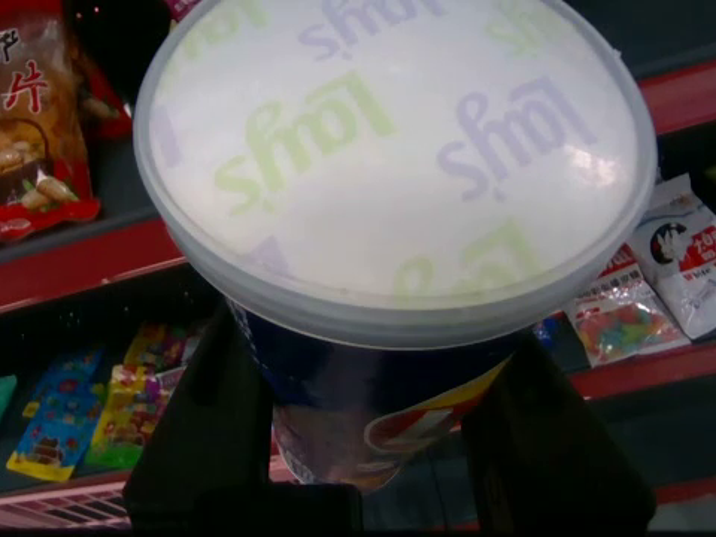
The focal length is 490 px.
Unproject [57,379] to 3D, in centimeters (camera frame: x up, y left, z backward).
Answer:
(-19.1, 51.6, -79.0)

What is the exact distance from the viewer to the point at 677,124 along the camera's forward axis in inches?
14.06

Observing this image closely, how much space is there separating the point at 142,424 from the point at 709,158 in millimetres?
983

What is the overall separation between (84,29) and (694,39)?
0.571m

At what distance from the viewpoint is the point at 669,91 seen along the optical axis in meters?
0.349

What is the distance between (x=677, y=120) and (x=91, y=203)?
446mm

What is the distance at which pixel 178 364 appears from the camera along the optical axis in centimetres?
76.0

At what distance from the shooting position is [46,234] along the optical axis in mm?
385

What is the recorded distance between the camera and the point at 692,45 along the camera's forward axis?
355 mm

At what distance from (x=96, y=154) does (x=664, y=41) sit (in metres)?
0.497

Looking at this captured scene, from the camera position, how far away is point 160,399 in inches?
28.61

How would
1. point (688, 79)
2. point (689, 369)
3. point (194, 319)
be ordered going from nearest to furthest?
1. point (688, 79)
2. point (689, 369)
3. point (194, 319)

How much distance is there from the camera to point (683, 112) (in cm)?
35.5

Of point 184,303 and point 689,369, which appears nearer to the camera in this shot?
point 689,369

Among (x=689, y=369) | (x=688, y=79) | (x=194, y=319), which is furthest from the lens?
(x=194, y=319)

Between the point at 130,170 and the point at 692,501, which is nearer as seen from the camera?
the point at 130,170

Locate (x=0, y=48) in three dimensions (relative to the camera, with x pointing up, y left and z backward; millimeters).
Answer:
(199, 322, -416)

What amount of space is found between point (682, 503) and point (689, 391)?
208 millimetres

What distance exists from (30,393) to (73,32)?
63.5 centimetres

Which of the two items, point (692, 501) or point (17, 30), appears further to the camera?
point (692, 501)

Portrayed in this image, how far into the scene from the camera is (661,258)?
0.683 metres

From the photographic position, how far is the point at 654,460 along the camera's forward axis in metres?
0.934

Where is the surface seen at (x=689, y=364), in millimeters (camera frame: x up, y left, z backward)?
(-123, -421, -645)
